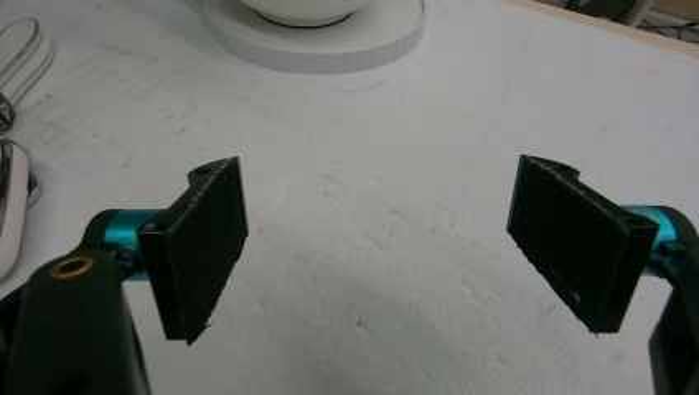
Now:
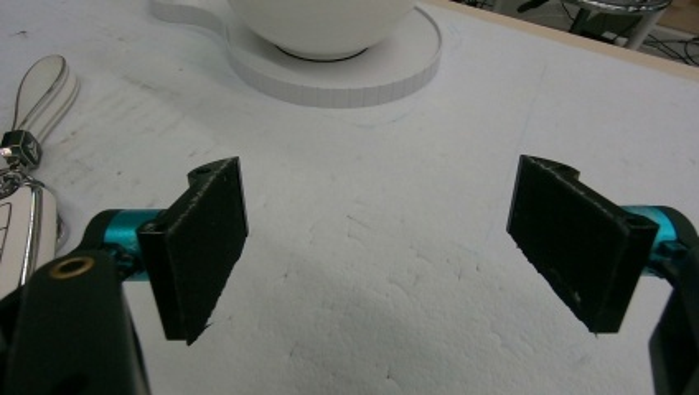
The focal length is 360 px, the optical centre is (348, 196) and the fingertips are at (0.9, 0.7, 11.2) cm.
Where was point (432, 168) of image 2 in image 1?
[411, 131]
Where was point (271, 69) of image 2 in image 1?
[251, 35]
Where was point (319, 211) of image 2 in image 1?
[295, 170]
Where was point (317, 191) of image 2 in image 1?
[294, 152]
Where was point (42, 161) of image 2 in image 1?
[15, 123]
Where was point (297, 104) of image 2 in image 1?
[277, 70]
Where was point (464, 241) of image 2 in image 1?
[439, 199]
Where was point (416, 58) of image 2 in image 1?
[399, 25]
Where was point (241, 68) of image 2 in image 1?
[221, 34]
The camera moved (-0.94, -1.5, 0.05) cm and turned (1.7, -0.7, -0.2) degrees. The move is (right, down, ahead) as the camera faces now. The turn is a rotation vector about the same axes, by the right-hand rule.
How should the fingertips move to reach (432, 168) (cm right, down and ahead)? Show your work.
Same point in image 1: (411, 131)
Lens distortion: small
Without the rotation = (411, 131) rotated by (-1.7, 0.7, 0.2) degrees = (415, 142)
Disparity in y = 142 - 168 = -26 px
Pixels from centre = 142 - 196 = -54 px
Depth = (focal length * move down - pixels from centre * move ahead) / disparity = (360 * (-1.5) - (-54) * 0.05) / (-26) = (-540 - (-2.7)) / (-26) = -537.3 / (-26) = 20.7 cm
Right of the camera = (x - centre x) * depth / focal length = (432 - 348) * 20.7 / 360 = 4.8 cm
Down from the camera = (y - centre y) * depth / focal length = (168 - 196) * 20.7 / 360 = -1.6 cm
Offset = (right, down, depth) - fingertips = (4.8, -1.6, 20.7) - (0.9, 0.7, 11.2) = (3.9, -2.3, 9.5) cm
Would the fingertips close on that exact spot? no
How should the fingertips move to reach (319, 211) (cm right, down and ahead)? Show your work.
Same point in image 1: (295, 170)
Lens distortion: small
Without the rotation = (295, 170) rotated by (-1.7, 0.7, 0.2) degrees = (300, 181)
Disparity in y = 181 - 211 = -30 px
Pixels from centre = 181 - 196 = -15 px
Depth = (focal length * move down - pixels from centre * move ahead) / disparity = (360 * (-1.5) - (-15) * 0.05) / (-30) = (-540 - (-0.75)) / (-30) = -539.25 / (-30) = 18.0 cm
Right of the camera = (x - centre x) * depth / focal length = (319 - 348) * 18.0 / 360 = -1.4 cm
Down from the camera = (y - centre y) * depth / focal length = (211 - 196) * 18.0 / 360 = 0.8 cm
Offset = (right, down, depth) - fingertips = (-1.4, 0.8, 18.0) - (0.9, 0.7, 11.2) = (-2.3, 0.1, 6.8) cm
Would the fingertips close on that exact spot? no
